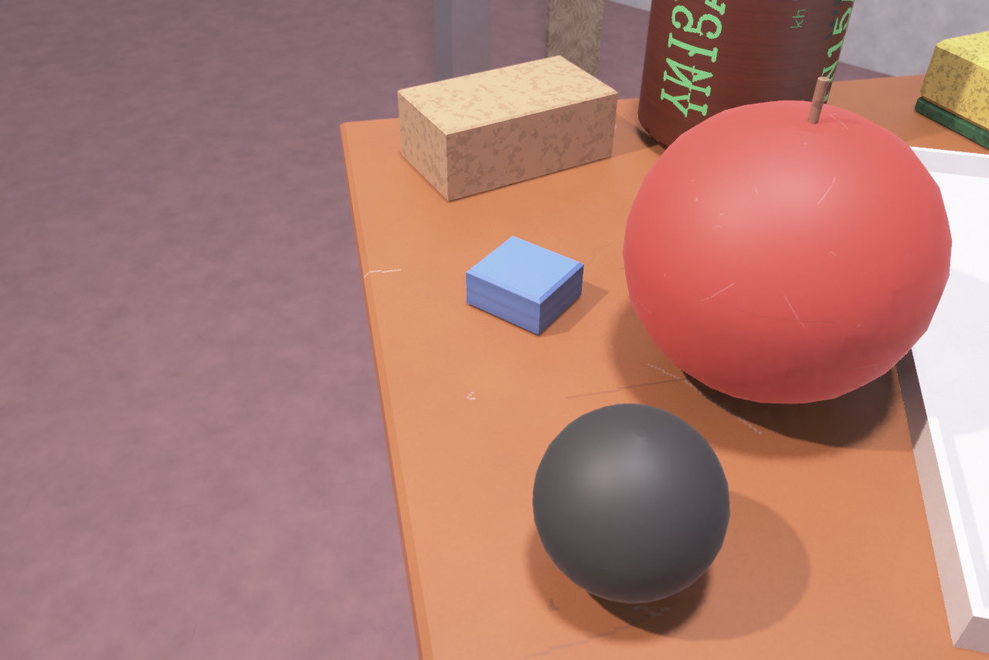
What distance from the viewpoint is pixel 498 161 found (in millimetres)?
305

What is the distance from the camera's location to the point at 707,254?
0.189 m

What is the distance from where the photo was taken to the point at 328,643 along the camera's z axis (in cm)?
119.4

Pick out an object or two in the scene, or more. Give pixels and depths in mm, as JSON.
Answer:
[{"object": "ball", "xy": [631, 503], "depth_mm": 156}, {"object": "block", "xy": [525, 284], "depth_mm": 245}]

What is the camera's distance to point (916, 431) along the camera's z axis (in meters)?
0.214

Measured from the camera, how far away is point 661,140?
32.9 centimetres

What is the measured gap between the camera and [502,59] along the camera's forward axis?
281.1 centimetres

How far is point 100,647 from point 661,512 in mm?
1248

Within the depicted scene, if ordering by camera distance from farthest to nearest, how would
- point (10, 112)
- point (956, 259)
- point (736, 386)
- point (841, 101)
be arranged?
point (10, 112) → point (841, 101) → point (956, 259) → point (736, 386)

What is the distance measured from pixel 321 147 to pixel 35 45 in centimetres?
128.7

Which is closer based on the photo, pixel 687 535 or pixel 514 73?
pixel 687 535

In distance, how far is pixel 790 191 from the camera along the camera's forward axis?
0.182 m

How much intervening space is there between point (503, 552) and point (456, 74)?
5.508ft

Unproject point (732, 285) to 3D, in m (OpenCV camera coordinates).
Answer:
(0.052, -0.010, 0.187)

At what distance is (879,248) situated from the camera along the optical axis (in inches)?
7.10

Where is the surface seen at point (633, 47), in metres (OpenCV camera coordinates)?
(0.470, -0.957, 2.904)

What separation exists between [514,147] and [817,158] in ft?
0.452

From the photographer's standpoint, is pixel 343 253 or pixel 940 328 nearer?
pixel 940 328
